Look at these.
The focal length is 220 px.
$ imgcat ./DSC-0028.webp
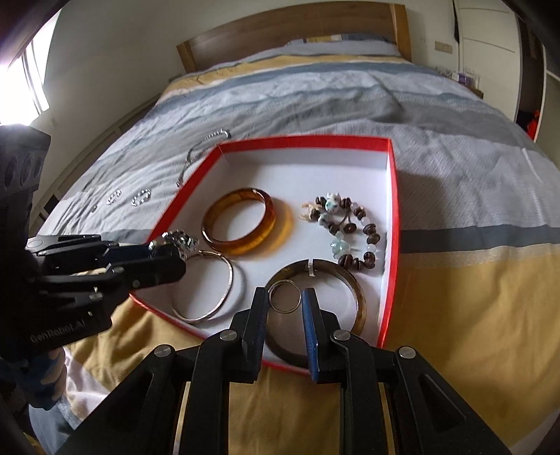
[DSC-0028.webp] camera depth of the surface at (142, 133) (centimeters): 64.4
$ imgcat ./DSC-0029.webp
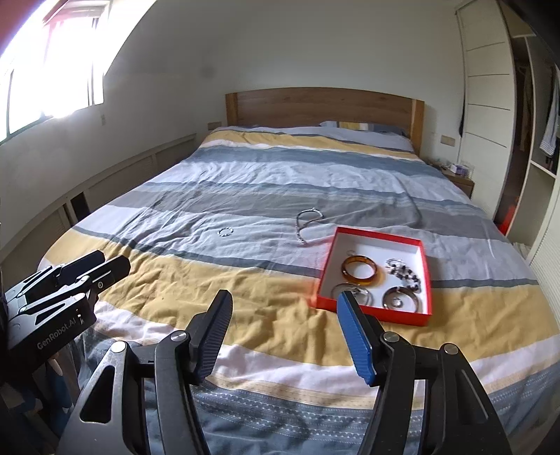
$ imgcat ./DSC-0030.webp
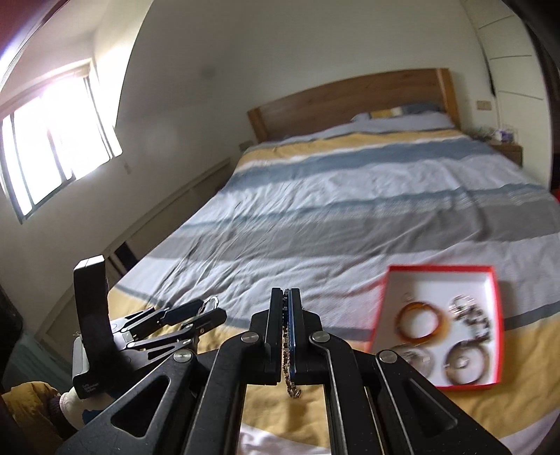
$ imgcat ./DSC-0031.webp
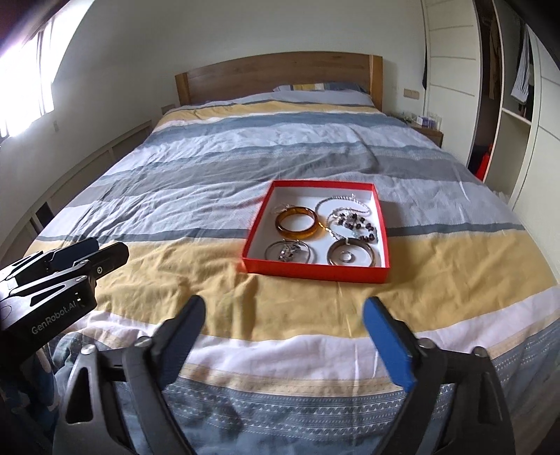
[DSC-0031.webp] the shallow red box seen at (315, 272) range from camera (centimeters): 28.3
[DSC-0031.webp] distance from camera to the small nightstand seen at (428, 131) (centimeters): 134.1
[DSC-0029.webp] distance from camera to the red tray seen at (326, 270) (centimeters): 40.6
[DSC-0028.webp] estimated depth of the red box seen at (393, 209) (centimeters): 14.0
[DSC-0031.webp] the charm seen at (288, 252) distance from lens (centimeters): 33.4
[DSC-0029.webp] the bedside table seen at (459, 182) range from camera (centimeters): 136.5
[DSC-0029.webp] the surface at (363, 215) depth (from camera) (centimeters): 59.0
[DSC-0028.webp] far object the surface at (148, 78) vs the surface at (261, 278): surface at (148, 78)
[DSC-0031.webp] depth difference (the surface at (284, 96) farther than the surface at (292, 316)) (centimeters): 111.0
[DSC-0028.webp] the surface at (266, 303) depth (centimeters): 10.5
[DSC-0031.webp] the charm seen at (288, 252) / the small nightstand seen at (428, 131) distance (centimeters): 181.2
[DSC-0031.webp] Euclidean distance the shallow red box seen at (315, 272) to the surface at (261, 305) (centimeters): 8.3
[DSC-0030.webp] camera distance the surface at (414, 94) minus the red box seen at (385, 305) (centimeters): 86.1
